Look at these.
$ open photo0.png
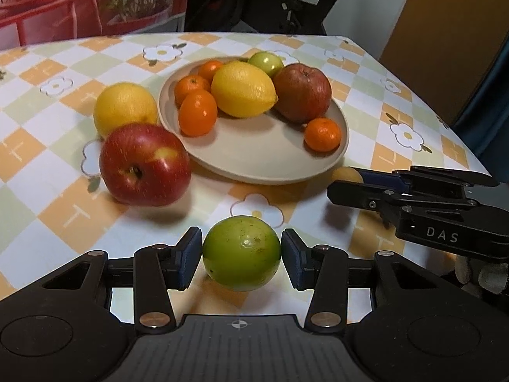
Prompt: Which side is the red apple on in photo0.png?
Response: left

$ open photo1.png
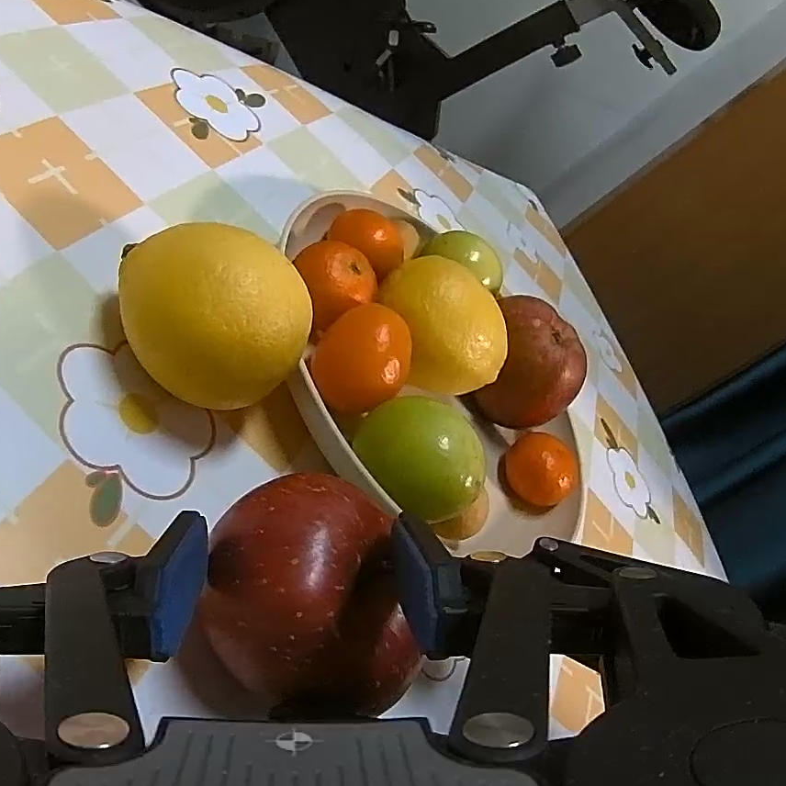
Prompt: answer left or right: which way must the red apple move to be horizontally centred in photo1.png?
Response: left

